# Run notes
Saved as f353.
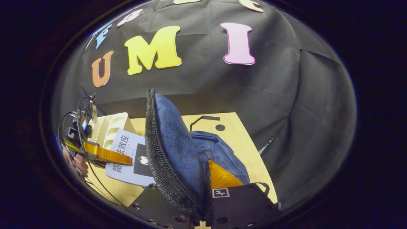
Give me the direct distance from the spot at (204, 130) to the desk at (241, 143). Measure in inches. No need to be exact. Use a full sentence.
distance from the spot at (204, 130) to the desk at (241, 143) is roughly 9 inches
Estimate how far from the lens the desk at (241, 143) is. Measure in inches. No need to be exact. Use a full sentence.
The desk at (241, 143) lies at roughly 20 inches from the camera.
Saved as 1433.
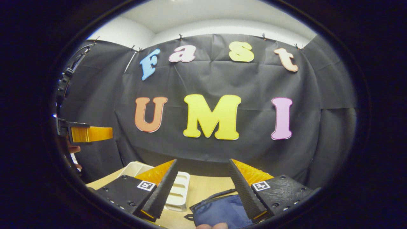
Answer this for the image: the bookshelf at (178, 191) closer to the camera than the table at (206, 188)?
yes
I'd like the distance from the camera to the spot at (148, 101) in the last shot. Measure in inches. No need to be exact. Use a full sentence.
The image puts the spot at (148, 101) in the last shot at a depth of 29 inches.
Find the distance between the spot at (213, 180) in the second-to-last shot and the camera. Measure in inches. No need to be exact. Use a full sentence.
Seen from the camera, the spot at (213, 180) in the second-to-last shot lies at a depth of 4 inches.
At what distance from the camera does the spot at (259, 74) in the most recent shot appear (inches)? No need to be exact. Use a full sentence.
Along the camera's viewing axis, the spot at (259, 74) in the most recent shot is 23 inches out.
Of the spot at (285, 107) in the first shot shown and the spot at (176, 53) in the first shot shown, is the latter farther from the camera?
no
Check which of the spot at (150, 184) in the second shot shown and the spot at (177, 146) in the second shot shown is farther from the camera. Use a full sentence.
Of the spot at (150, 184) in the second shot shown and the spot at (177, 146) in the second shot shown, the one farther from the camera is the spot at (177, 146) in the second shot shown.
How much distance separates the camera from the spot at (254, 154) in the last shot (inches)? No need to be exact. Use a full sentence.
The distance between the lens and the spot at (254, 154) in the last shot is 24 inches.
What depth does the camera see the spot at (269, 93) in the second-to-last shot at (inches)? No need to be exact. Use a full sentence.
The distance from the camera to the spot at (269, 93) in the second-to-last shot is 22 inches.
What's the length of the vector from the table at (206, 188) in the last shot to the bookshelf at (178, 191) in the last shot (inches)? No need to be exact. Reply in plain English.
Straight-line distance, the table at (206, 188) in the last shot to the bookshelf at (178, 191) in the last shot: 11 inches.
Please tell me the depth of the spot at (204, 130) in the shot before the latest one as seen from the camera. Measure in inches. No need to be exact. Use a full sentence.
From where the picture was taken, the spot at (204, 130) in the shot before the latest one is about 24 inches away.
